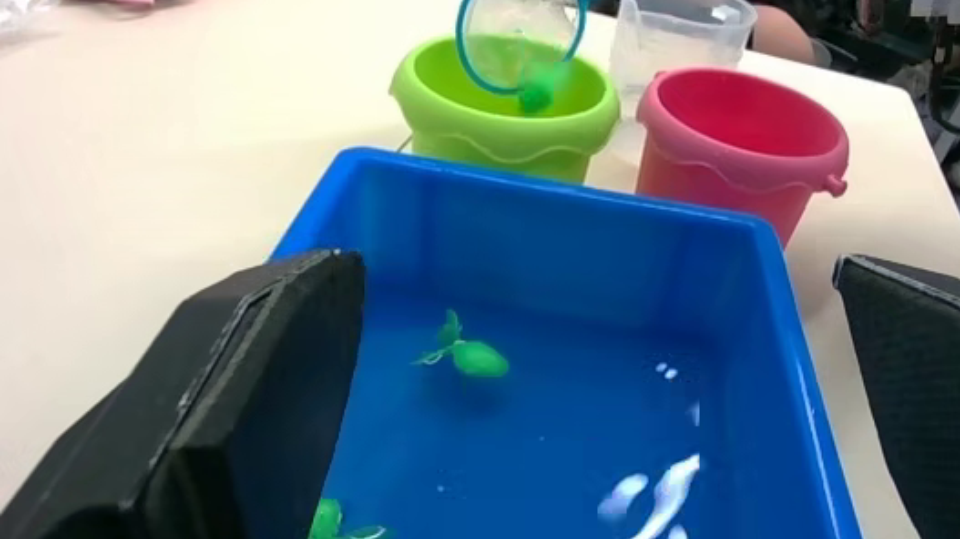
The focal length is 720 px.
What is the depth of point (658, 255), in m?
0.313
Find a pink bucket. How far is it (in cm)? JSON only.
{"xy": [738, 113], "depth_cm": 38.8}
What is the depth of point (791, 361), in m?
0.240
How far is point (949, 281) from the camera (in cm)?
8.3
